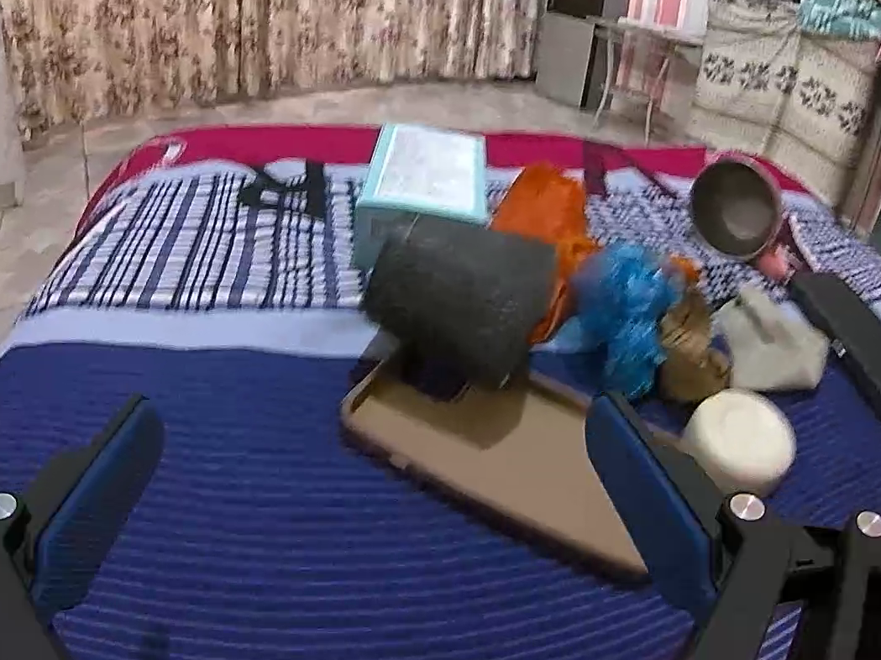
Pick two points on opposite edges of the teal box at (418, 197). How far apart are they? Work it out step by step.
True size ≈ 7.2 cm
Edge pixels: (359, 196), (486, 200)
Size in pixels = √((486 - 359)² + (200 - 196)²) = 127 px
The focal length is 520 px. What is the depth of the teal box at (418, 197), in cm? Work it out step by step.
Distance = focal length · true size / size in pixels = 520 · 7.2 / 127 = 29.5 cm
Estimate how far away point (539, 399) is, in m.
0.227
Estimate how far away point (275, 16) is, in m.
2.145
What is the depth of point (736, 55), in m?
1.615
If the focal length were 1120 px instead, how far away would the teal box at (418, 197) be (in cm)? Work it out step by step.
Distance = focal length · true size / size in pixels = 1120 · 7.2 / 127 = 63.5 cm
